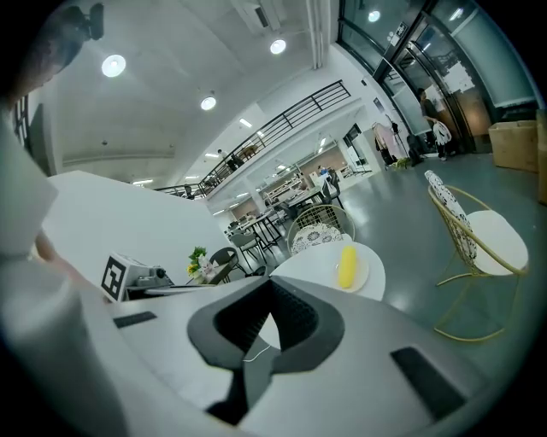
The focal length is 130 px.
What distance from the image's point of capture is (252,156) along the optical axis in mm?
4677

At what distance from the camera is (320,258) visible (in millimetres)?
535

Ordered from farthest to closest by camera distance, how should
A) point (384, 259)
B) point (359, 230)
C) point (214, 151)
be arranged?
point (214, 151) > point (359, 230) > point (384, 259)

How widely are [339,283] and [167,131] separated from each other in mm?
6004

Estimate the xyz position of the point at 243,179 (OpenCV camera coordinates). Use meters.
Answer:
(-1.233, -1.474, 5.143)

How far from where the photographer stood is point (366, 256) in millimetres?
374

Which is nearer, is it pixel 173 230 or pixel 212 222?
pixel 173 230

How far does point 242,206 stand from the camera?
6.062 meters

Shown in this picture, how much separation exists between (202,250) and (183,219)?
2.180 metres

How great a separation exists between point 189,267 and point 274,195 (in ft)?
13.872

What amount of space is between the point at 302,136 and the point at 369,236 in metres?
3.964

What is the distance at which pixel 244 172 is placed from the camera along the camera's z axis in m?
5.026

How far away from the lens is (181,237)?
251.9 centimetres

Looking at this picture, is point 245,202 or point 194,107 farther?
point 245,202

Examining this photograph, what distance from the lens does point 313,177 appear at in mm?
6112

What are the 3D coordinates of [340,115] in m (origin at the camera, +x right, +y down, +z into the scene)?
(2.217, -3.292, 3.351)

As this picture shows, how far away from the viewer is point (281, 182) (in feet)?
17.018

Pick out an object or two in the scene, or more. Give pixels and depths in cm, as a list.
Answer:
- corn (347, 266): 34.4 cm
